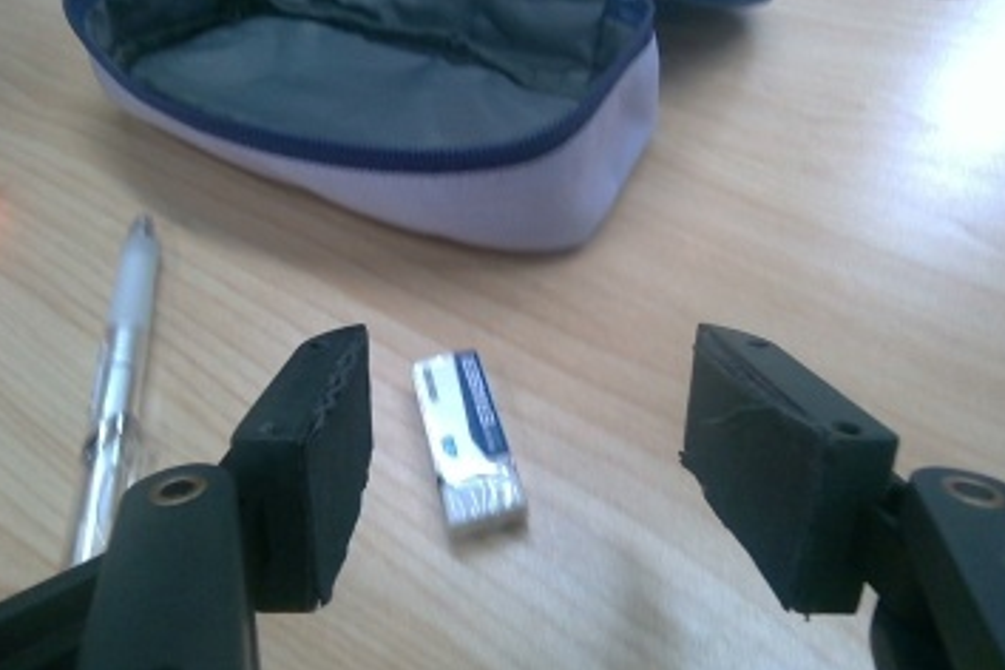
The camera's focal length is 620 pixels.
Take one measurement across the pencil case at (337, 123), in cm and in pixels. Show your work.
Actual size ≈ 16.8 cm
Edges: (151, 123), (654, 123)
Size in the image = 654 − 151 = 503 px
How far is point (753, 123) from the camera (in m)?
0.227
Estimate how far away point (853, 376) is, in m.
0.158
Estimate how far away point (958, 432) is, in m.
0.146
